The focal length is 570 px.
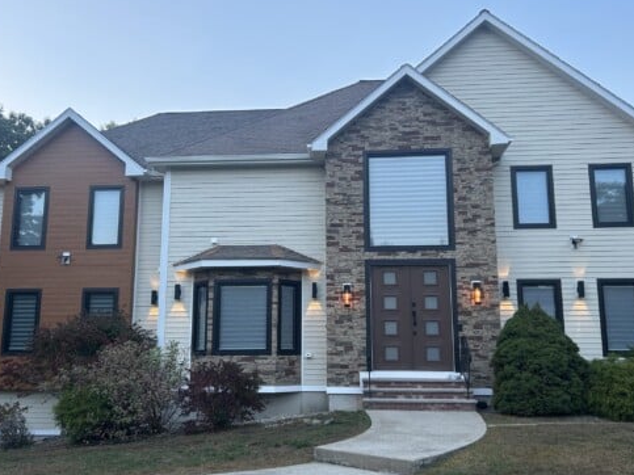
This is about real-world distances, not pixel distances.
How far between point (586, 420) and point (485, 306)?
305cm

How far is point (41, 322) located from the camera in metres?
13.6

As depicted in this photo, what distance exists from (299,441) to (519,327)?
16.2 feet

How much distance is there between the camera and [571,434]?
26.7 feet

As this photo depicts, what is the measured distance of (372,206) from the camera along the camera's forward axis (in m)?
12.7

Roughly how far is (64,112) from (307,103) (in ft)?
22.1

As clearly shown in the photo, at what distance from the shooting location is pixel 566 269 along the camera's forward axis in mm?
12855

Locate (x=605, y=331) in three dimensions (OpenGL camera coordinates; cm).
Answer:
(635, -207, -1259)

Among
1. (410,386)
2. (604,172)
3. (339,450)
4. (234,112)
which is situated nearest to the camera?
(339,450)

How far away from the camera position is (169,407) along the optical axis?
36.4 feet

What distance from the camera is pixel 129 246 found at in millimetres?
13876

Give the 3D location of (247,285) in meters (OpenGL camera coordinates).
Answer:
(-1.54, -1.06, -12.65)

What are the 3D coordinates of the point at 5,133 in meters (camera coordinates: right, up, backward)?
(-12.52, 4.20, -22.99)

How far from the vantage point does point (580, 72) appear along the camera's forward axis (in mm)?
13402

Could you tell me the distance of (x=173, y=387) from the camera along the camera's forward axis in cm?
1091

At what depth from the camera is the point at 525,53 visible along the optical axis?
14.0m

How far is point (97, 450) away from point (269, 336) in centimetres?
430

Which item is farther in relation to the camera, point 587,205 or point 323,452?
point 587,205

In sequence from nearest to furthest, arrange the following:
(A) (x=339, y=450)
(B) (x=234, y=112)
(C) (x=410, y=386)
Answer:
1. (A) (x=339, y=450)
2. (C) (x=410, y=386)
3. (B) (x=234, y=112)

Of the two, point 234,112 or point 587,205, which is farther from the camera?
point 234,112

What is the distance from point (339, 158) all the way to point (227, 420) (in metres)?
6.08

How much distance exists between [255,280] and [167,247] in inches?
93.1

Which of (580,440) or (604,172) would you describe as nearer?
(580,440)
